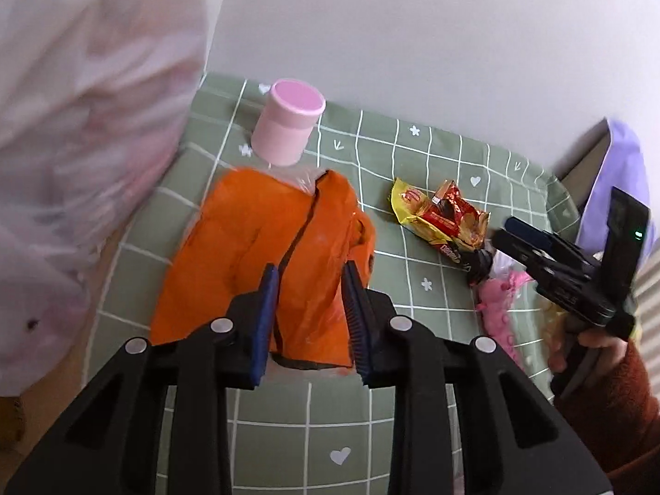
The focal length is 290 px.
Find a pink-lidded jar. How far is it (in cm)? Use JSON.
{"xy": [287, 126], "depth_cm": 24.9}
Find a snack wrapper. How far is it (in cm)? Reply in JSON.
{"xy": [440, 213], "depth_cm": 29.0}
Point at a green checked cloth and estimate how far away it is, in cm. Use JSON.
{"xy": [311, 427], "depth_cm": 16.1}
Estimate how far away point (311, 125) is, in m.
0.256
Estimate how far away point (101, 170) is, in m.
0.133
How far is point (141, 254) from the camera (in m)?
0.183
